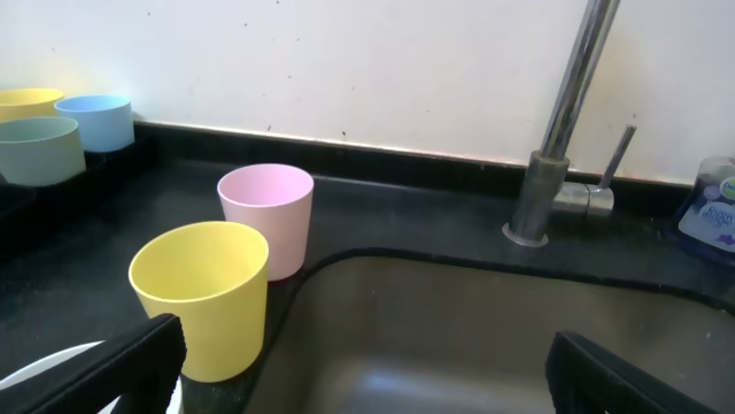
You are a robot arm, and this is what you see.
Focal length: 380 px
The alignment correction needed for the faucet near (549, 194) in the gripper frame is 6.9 inches to the right and 3.4 inches down.
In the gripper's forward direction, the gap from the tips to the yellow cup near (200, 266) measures 5.4 inches.
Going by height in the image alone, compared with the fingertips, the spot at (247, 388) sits lower.
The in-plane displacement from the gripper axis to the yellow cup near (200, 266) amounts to 4.6 inches to the left and 3.1 inches down.
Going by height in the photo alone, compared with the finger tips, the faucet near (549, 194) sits higher.
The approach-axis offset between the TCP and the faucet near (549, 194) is 10.5 inches.
